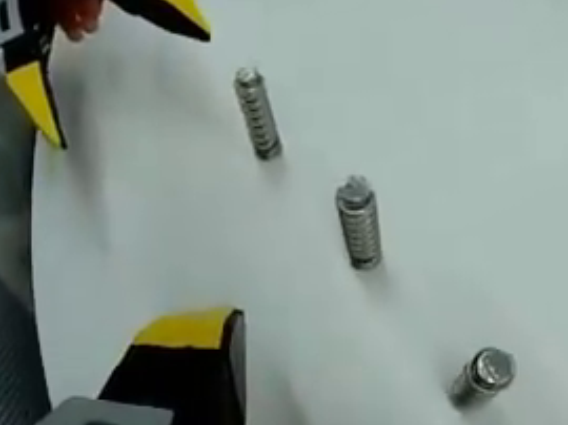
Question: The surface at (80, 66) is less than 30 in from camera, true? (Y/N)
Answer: Y

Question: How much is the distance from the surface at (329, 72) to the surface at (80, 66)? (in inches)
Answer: 9.1 in

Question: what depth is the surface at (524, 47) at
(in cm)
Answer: 27.6 cm

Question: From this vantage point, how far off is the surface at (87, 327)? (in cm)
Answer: 21.8 cm

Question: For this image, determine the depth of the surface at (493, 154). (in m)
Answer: 0.228 m

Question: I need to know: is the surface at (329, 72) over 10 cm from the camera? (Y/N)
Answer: Y

